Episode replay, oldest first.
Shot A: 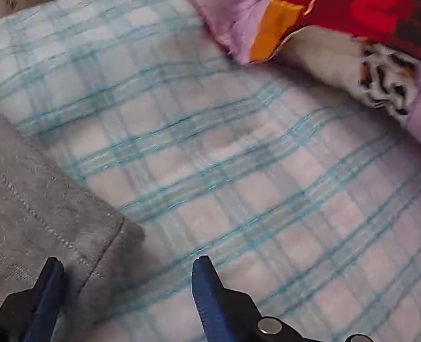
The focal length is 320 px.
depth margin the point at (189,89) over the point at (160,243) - 5 cm
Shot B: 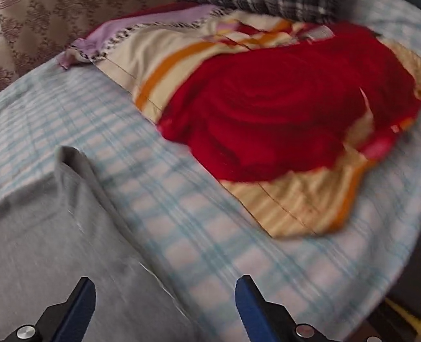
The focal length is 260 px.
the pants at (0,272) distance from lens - 17 cm
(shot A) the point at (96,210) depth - 12 cm
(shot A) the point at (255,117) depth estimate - 19 cm
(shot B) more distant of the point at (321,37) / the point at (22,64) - the point at (22,64)
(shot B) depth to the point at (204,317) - 13 cm
